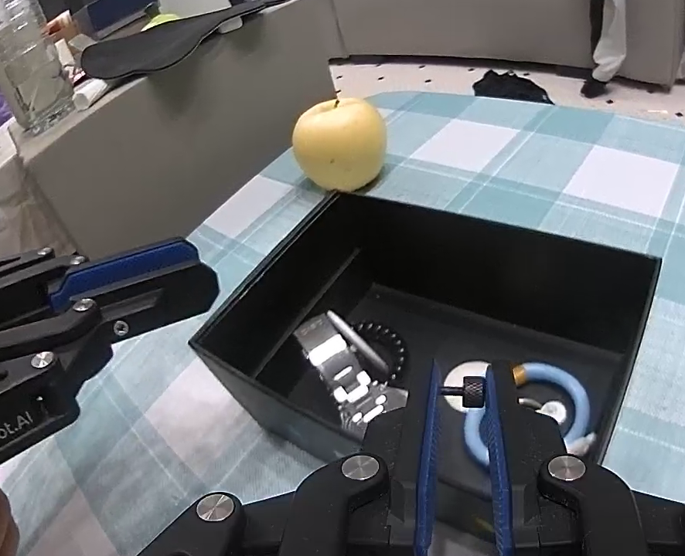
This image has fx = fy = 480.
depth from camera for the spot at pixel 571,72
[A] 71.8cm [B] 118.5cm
B
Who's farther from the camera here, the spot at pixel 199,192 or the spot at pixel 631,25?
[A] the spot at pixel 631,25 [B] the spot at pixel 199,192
A
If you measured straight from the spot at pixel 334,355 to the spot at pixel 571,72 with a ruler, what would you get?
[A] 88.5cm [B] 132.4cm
B
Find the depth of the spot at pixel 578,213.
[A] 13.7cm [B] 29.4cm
B
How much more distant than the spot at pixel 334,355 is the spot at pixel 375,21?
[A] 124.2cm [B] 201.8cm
A
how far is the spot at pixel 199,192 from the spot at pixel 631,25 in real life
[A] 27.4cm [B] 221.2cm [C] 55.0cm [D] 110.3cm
D
